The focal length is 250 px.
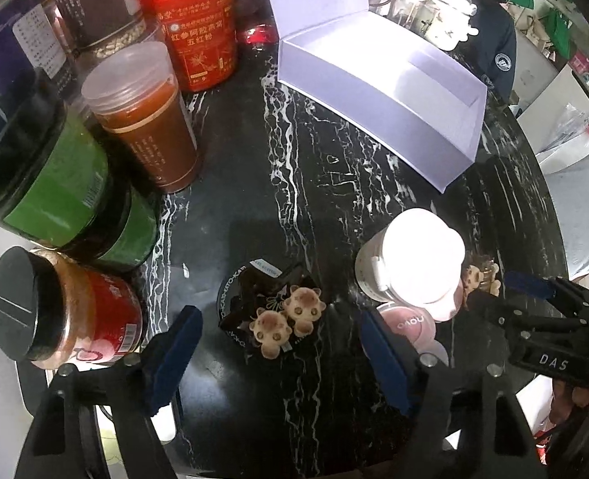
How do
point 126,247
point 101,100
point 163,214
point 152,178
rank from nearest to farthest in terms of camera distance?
point 101,100 < point 126,247 < point 152,178 < point 163,214

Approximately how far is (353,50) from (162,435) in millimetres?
506

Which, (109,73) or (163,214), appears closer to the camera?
(109,73)

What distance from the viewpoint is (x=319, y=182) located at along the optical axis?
220 millimetres

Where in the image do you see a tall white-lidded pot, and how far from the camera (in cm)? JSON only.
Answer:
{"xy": [411, 259], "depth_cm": 13.3}

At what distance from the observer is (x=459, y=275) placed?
13.2 centimetres

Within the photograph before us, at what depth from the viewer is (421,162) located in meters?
0.23

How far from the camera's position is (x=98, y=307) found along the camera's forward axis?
0.11 metres

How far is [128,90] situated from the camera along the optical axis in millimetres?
96

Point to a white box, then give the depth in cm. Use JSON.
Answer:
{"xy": [382, 99], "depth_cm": 19.7}

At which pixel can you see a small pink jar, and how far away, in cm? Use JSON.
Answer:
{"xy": [407, 325], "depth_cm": 16.2}

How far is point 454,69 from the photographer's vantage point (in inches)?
10.35

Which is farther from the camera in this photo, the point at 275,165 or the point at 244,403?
the point at 275,165

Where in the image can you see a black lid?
(23, 306)

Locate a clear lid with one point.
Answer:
(127, 76)

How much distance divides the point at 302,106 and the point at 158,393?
0.900ft

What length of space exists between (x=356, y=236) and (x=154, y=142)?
6.76 inches

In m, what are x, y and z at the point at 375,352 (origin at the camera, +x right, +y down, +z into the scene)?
(0.034, 0.046, 0.092)

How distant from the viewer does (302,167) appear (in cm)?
22.3

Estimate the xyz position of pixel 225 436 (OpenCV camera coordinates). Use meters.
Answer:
(-0.052, 0.157, 0.149)

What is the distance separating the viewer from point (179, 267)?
0.18m

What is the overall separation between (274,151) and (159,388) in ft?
0.69
